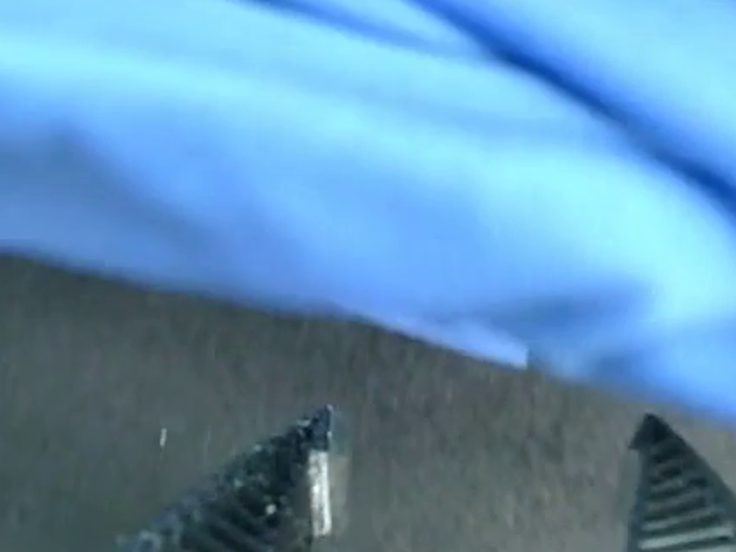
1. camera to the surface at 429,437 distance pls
The depth is 162 mm.
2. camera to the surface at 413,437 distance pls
The depth is 162 mm.
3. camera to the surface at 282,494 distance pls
The depth is 111 mm.
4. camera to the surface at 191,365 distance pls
The depth is 159 mm.
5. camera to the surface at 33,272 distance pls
The depth is 154 mm.
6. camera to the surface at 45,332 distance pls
The depth is 159 mm.
